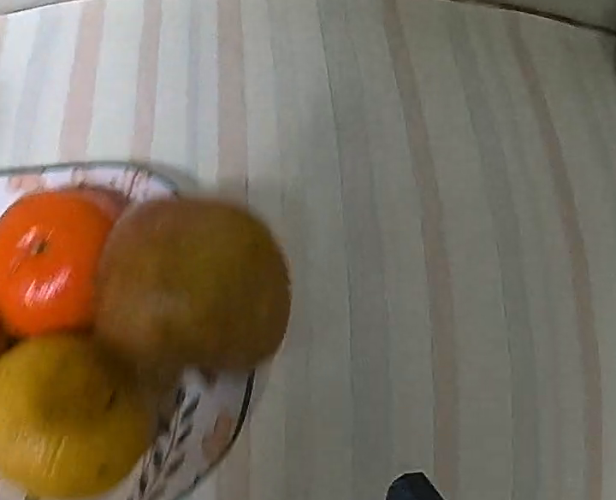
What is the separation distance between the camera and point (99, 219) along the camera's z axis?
0.185 m

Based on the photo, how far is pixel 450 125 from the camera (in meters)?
0.275

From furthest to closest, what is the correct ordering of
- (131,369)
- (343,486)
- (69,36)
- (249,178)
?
(69,36), (249,178), (343,486), (131,369)

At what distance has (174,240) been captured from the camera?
149mm

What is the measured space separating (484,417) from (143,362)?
0.157 m

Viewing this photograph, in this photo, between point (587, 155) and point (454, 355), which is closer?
point (454, 355)

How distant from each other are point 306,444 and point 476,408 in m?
0.080

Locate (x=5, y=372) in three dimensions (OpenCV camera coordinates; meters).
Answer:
(-0.099, 0.039, 0.150)

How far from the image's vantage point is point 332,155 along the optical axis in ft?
0.853

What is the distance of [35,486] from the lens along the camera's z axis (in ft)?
0.468

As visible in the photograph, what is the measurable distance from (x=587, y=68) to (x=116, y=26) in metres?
0.299

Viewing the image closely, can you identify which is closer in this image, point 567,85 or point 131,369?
point 131,369

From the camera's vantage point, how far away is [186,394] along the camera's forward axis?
0.203m

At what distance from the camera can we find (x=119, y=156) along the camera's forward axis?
24.9cm

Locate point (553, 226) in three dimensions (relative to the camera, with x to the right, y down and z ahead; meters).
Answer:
(0.132, -0.016, 0.263)

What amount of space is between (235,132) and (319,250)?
0.238 ft

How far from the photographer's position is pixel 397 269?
24.4 centimetres

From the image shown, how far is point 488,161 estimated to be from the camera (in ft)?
0.887

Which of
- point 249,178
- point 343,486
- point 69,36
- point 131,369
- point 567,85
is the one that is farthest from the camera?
point 567,85

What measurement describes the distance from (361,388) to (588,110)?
0.229 meters

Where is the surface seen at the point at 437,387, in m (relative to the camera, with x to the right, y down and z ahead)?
(0.060, 0.059, 0.228)

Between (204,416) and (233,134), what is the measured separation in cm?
13.8

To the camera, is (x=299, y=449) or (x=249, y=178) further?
(x=249, y=178)
